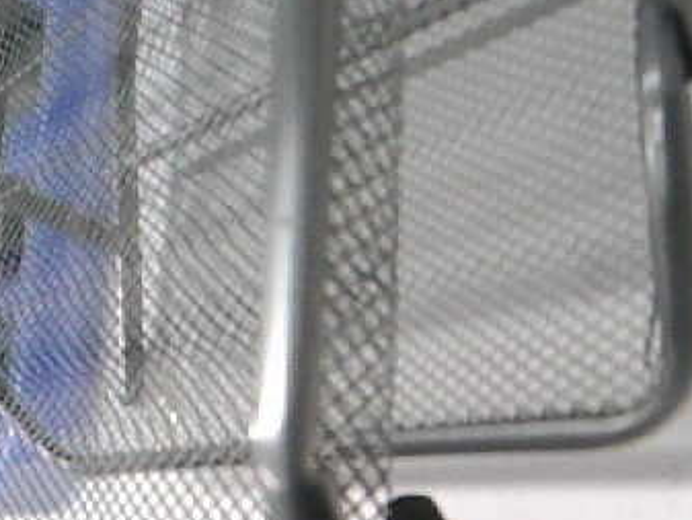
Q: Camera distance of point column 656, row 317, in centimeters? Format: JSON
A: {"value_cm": 14.7}
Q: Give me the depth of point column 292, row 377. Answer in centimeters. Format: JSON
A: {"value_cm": 7.3}
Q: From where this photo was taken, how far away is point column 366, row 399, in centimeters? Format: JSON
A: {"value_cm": 9.0}
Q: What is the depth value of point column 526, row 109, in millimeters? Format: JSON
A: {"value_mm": 238}
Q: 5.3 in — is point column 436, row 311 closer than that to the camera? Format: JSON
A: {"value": false}
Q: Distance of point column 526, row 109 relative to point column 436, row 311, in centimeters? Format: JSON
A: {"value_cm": 5.4}
